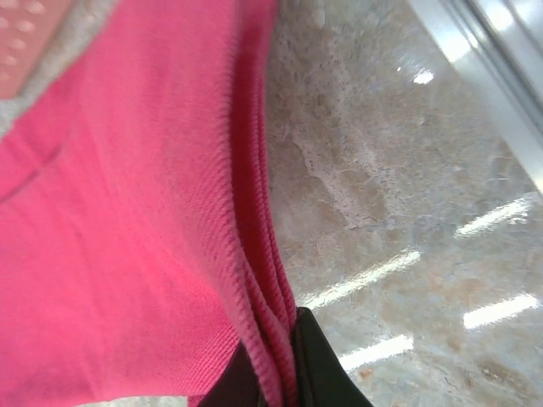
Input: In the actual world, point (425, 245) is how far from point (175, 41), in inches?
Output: Around 6.2 in.
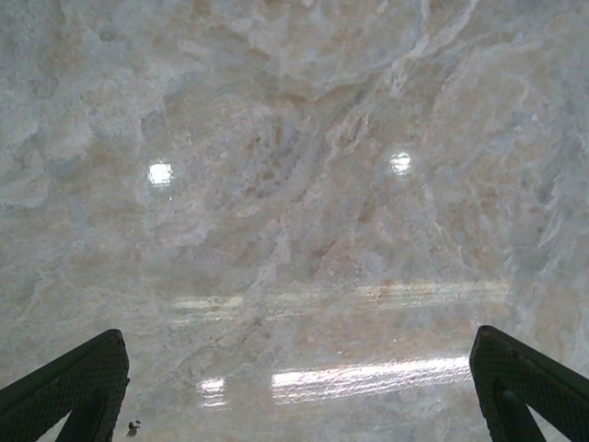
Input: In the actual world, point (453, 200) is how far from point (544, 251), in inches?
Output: Around 3.6 in.
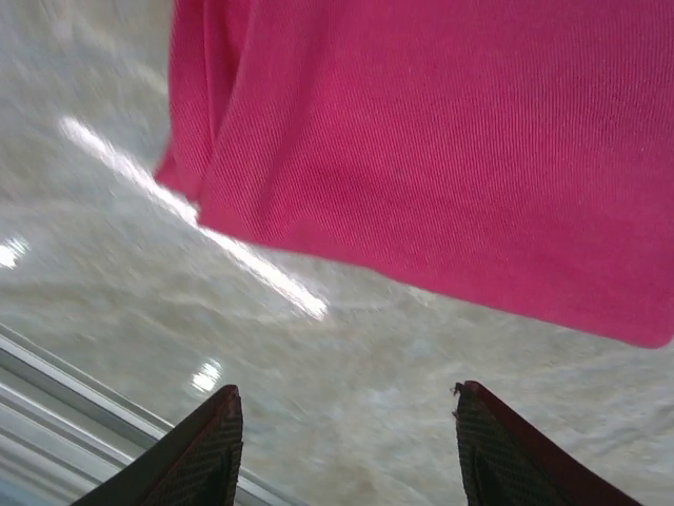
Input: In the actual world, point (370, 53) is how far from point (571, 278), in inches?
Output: Around 5.4 in.
